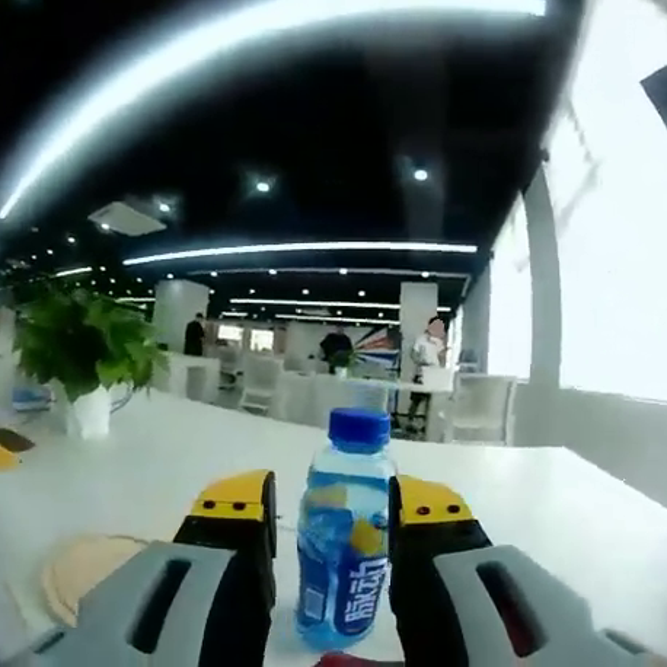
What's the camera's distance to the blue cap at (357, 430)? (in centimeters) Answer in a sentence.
The range from the camera to the blue cap at (357, 430) is 17.9 cm.
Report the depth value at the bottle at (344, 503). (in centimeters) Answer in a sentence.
The bottle at (344, 503) is at a depth of 16.5 cm.
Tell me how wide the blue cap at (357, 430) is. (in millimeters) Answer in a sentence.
A gripper closing on the blue cap at (357, 430) needs an opening of about 37 mm.
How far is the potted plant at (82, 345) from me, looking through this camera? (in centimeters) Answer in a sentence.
Measured from the camera, the potted plant at (82, 345) is 42.6 cm away.
